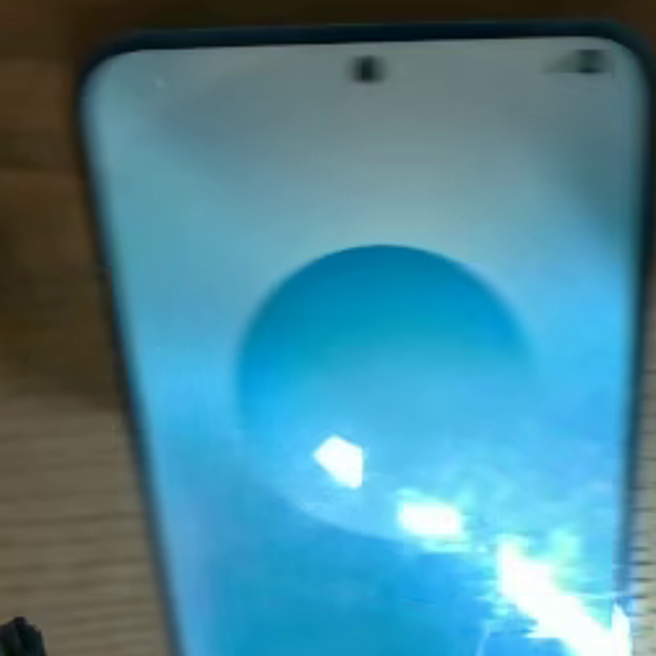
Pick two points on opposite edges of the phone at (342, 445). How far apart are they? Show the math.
True span ≈ 7.3 cm
Edge pixels: (136, 445), (631, 445)
Span in the image = 631 − 136 = 495 px
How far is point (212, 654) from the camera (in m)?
0.138
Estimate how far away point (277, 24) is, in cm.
11.1
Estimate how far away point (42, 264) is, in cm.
12.1
